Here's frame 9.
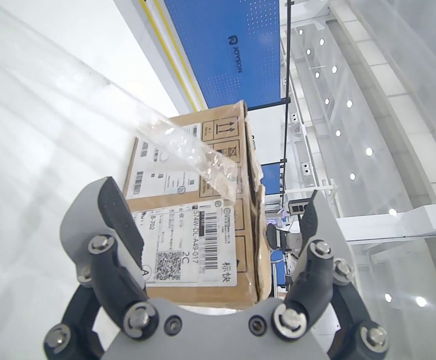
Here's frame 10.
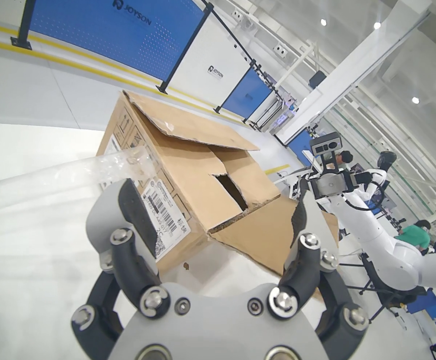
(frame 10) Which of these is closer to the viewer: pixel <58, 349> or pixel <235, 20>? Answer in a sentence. Pixel <58, 349> is the nearer one.
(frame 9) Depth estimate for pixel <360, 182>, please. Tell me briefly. Somewhere near 8.78 meters.
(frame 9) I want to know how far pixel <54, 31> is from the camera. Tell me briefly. Roughly 0.19 meters.
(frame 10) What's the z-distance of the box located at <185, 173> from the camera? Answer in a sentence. It's about 0.22 meters away.
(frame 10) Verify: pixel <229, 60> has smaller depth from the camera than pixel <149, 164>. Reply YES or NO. NO
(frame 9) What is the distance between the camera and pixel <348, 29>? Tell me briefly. Close to 8.93 meters.
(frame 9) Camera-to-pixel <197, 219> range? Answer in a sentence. The depth is 0.22 meters.
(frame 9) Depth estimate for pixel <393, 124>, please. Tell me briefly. Around 7.44 meters.
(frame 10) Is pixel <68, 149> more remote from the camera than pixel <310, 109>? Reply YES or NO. NO
